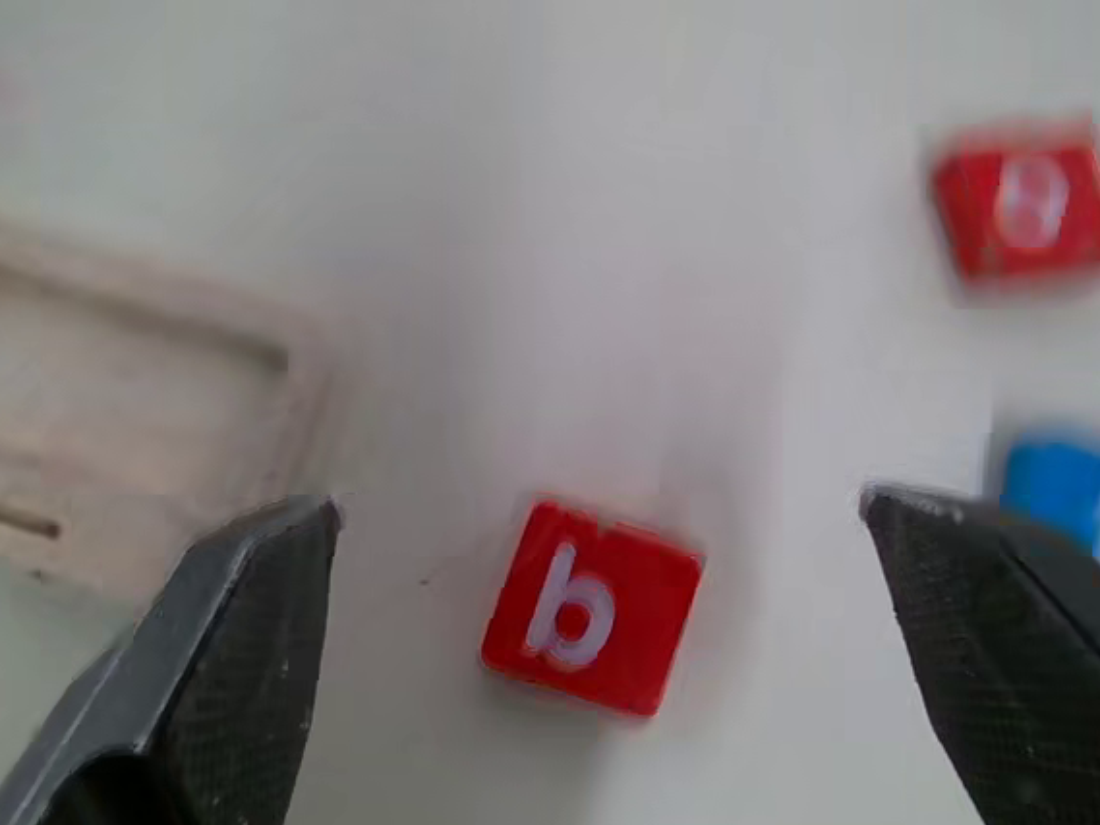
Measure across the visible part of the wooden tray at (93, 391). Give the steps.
True size ≈ 5.9 cm
Endpoints: (39, 574), (132, 261)
Apparent size = √((132 - 39)² + (574 - 261)²) = 327 px
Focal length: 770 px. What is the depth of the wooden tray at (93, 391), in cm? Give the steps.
Depth = focal length · true size / apparent size = 770 · 5.9 / 327 = 13.9 cm
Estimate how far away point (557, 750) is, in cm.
12.6
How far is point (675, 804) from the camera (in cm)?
12.5
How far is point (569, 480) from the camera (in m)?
0.136
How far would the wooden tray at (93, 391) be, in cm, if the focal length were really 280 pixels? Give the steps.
Depth = focal length · true size / apparent size = 280 · 5.9 / 327 = 5.1 cm
